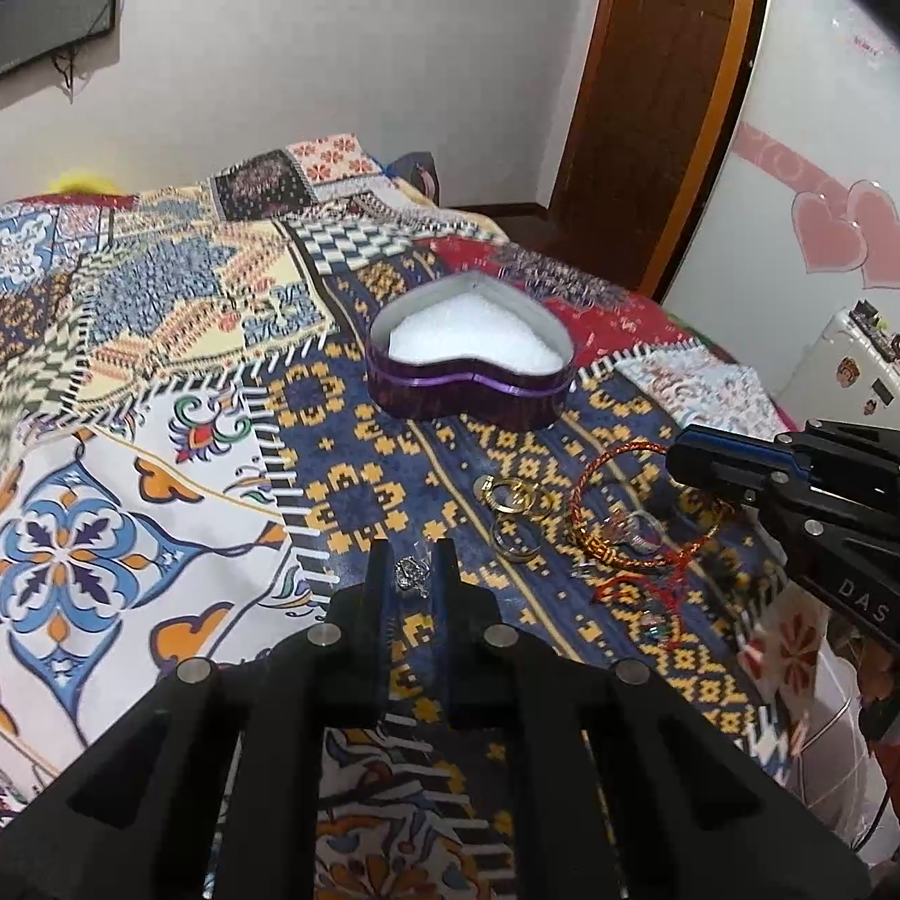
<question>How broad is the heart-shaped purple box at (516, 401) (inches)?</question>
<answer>3.9 inches.</answer>
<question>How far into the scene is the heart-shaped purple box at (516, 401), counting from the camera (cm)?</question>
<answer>18.5 centimetres.</answer>
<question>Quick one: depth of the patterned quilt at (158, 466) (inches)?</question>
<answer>6.8 inches.</answer>
